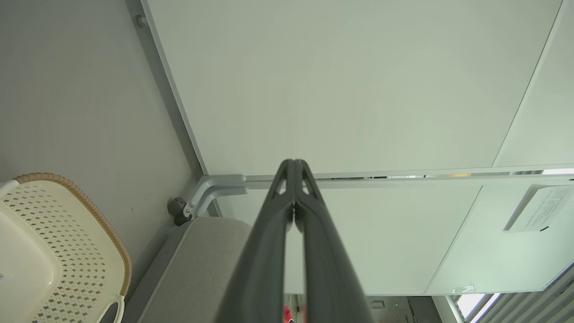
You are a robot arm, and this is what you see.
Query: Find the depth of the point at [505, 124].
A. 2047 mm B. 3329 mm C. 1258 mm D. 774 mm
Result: D.
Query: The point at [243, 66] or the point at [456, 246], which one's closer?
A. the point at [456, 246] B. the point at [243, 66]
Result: B.
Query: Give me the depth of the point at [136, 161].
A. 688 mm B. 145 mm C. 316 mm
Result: A.
